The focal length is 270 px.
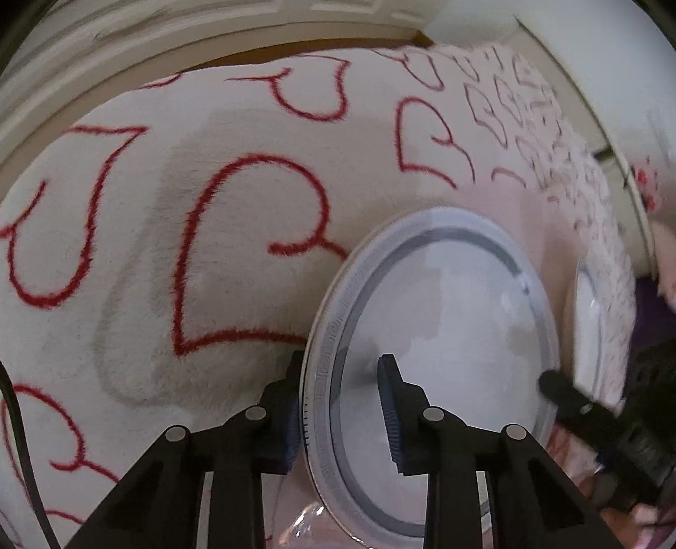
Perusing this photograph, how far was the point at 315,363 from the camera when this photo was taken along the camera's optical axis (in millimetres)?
87

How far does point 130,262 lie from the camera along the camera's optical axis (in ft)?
0.309

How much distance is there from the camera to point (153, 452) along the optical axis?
0.167 feet

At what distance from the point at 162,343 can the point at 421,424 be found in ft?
0.329

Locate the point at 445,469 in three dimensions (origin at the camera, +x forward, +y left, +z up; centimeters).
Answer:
(5.1, -2.5, -4.5)

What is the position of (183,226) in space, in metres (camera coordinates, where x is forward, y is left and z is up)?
(0.105, 0.065, 0.021)

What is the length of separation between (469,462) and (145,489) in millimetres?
82

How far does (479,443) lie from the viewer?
6.0 cm

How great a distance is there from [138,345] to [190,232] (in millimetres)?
52

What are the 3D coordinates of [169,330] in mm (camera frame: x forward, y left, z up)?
(98, 68, -22)

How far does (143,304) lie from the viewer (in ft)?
0.312

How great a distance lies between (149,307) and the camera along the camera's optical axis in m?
0.096

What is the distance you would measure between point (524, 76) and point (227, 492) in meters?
0.505

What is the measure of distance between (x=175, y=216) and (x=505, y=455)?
14.3cm

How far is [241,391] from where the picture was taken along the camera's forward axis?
0.347 feet

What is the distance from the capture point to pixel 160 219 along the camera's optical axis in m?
0.101

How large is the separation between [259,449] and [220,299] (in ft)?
0.211

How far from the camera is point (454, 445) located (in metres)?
0.058
